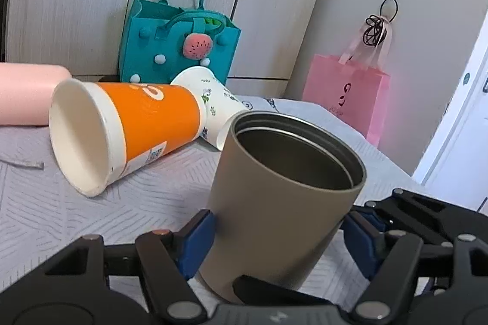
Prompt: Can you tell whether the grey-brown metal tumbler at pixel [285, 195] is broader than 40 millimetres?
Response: Yes

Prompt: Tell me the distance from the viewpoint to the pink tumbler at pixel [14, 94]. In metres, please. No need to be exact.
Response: Approximately 0.23 metres

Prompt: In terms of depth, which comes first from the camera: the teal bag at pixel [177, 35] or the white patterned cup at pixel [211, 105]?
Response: The white patterned cup

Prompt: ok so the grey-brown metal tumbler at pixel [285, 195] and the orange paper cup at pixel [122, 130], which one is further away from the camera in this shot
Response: The orange paper cup

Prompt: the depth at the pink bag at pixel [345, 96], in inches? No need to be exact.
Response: Approximately 41 inches

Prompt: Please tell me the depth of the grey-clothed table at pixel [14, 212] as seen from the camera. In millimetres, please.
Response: Approximately 171 millimetres

